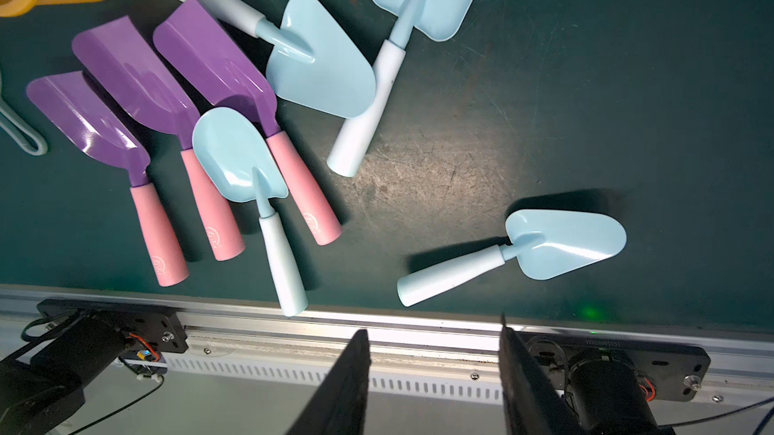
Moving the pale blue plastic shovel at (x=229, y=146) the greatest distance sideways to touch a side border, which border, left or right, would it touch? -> Right
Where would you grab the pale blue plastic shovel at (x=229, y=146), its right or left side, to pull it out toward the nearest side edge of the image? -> Left
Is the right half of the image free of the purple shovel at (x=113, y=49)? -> Yes
